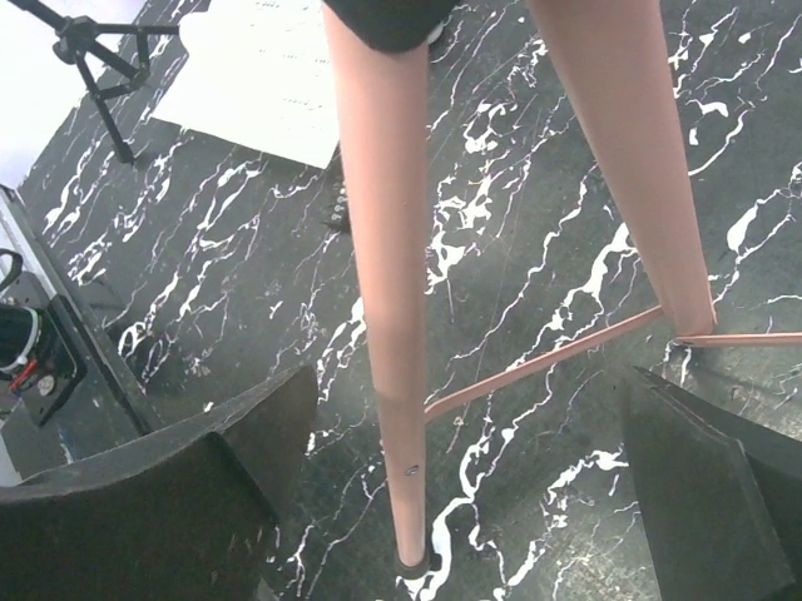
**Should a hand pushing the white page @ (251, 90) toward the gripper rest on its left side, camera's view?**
yes

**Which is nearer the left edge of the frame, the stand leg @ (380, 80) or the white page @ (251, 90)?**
the white page

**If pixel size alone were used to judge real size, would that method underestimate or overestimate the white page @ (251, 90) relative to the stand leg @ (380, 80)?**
underestimate

